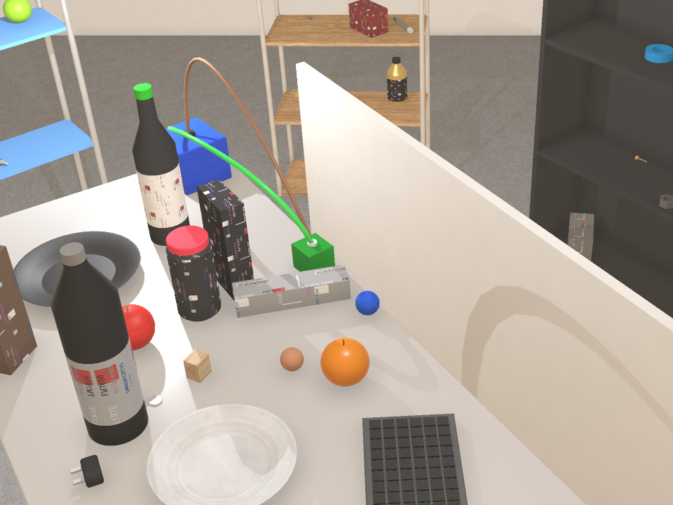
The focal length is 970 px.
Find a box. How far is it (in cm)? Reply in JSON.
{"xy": [291, 290], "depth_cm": 158.7}
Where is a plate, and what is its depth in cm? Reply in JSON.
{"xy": [222, 457], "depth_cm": 134.3}
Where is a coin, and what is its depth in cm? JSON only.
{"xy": [155, 400], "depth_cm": 144.7}
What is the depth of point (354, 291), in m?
1.637
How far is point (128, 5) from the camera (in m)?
4.715
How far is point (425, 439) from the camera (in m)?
1.330
